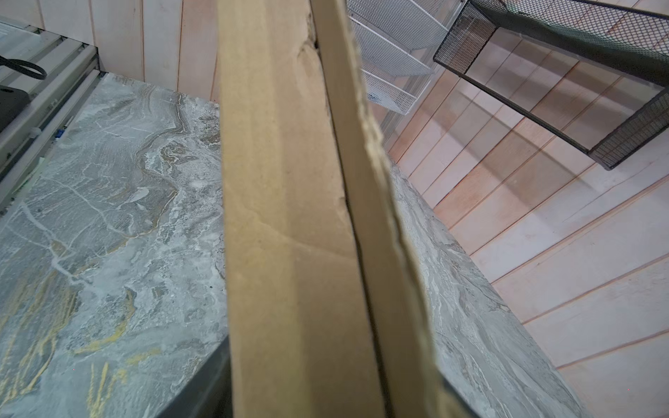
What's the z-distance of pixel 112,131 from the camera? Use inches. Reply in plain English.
Maybe 12.2 inches.

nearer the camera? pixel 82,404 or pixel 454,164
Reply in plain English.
Pixel 82,404 is closest.

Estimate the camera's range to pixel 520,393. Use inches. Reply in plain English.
The camera is 14.1 inches from pixel 520,393.

